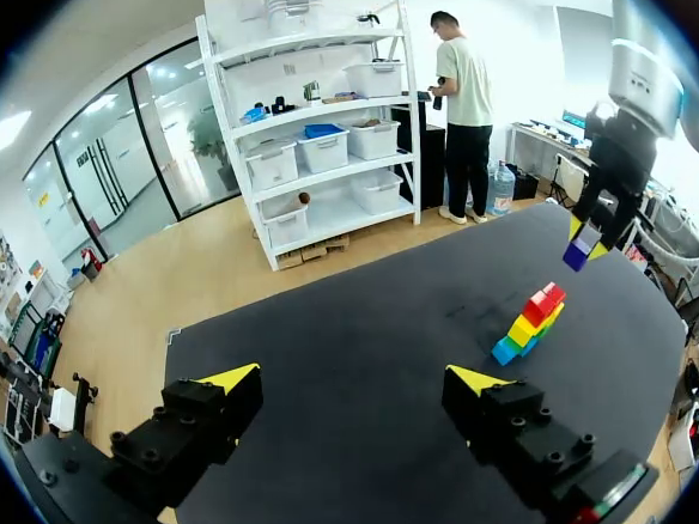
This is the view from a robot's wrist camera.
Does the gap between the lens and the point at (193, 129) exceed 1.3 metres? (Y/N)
Y

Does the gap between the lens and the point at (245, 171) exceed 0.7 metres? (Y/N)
Y

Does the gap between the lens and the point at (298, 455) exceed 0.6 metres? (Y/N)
N

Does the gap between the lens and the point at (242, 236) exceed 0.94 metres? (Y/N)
Y

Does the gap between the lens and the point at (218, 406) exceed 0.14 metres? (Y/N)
N

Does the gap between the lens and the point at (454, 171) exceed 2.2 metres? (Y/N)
N

